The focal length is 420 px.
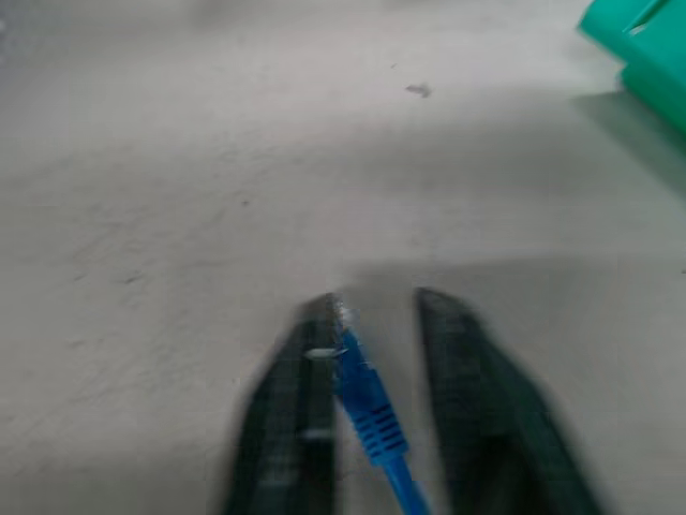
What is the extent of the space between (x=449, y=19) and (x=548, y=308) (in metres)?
0.115

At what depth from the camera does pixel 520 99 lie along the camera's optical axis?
14.2cm

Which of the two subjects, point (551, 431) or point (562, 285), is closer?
point (551, 431)

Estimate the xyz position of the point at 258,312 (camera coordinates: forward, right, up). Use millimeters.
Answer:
(109, -20, -14)

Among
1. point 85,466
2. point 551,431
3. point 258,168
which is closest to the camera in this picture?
point 551,431

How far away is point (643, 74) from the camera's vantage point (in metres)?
0.123

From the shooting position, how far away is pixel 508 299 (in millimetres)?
110

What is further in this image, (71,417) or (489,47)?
(489,47)

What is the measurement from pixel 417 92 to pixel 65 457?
0.468 ft

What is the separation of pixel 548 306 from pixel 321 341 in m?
0.066

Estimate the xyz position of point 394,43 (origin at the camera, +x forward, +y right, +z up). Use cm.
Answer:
(15.3, 2.1, 7.8)

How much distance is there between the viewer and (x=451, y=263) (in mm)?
116

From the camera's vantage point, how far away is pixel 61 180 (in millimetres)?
127

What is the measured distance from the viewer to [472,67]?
0.148m

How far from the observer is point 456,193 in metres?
0.126

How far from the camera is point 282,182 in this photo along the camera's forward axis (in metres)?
0.127

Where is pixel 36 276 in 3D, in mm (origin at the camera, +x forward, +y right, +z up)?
(113, -82, -5)

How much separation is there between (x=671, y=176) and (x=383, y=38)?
106 mm

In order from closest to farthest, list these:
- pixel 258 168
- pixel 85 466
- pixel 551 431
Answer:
pixel 551 431
pixel 85 466
pixel 258 168

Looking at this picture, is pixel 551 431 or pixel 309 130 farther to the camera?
pixel 309 130

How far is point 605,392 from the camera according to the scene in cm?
9.9

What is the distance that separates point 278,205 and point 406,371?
59 mm

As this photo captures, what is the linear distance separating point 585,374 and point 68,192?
0.494 ft
